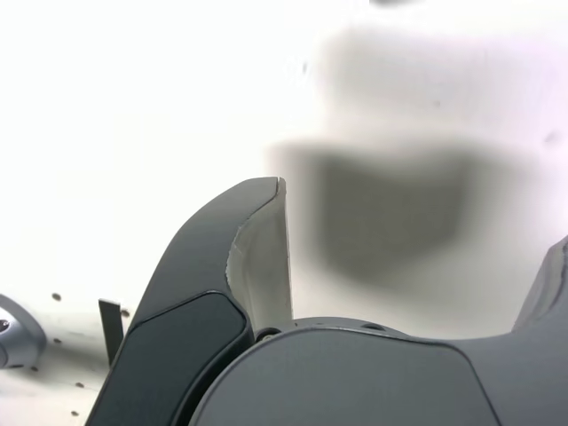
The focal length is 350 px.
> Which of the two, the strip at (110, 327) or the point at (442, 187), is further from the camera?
The strip at (110, 327), it's more distant.
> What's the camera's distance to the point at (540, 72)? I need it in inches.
I'd estimate 6.5 inches.
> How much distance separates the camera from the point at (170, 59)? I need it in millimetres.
Looks like 189 millimetres.
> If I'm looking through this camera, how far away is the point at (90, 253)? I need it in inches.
Around 10.8 inches.
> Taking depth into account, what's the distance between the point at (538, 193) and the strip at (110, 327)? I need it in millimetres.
It's about 347 millimetres.
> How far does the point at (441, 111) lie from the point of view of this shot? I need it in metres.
Roughly 0.181 metres from the viewpoint.
